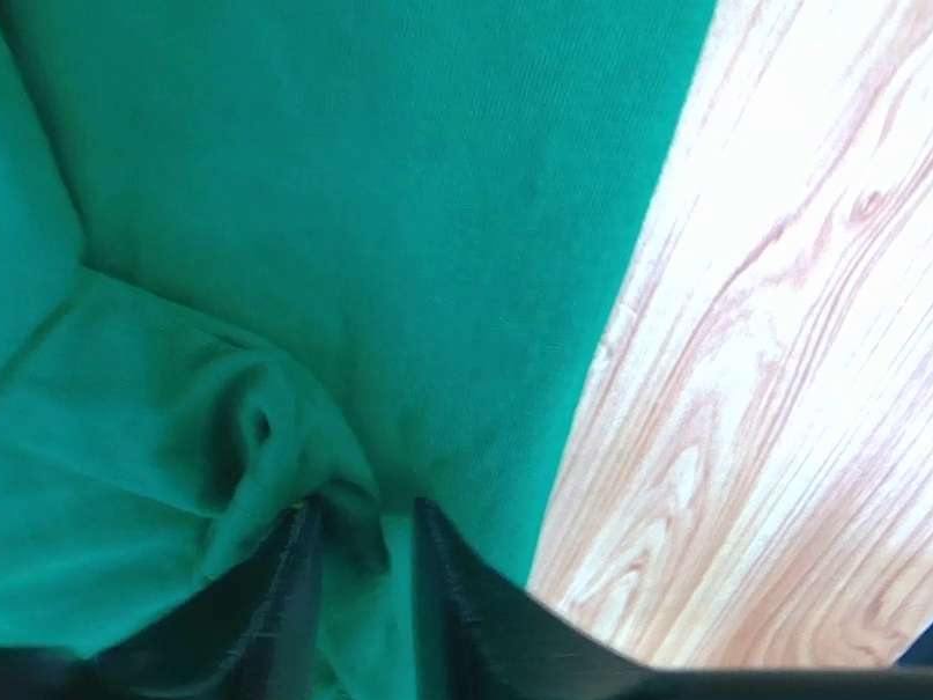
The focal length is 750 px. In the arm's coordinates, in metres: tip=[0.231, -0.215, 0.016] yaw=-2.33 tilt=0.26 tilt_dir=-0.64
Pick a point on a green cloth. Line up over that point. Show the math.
Green cloth: at (106, 270)
Where the gripper would land: (367, 514)
Gap right in the image: about -0.045 m
Gap up in the image: about 0.049 m
Image right, in the arm's axes = (cos(yaw), sin(yaw)) = (cos(-2.33), sin(-2.33)) = (-0.688, -0.725)
Image up, in the arm's axes = (-sin(yaw), cos(yaw)) = (0.725, -0.688)
Move = gap right * image right + gap up * image up = -0.045 * (-0.688, -0.725) + 0.049 * (0.725, -0.688) = (0.066, -0.001) m
Goal = tip + move = (0.231, -0.215) + (0.066, -0.001) = (0.297, -0.216) m
Distance to move = sqrt(0.066^2 + (-0.001)^2) = 0.066 m
Already lined up (within 0.02 m)? 0.066 >= 0.02, so no
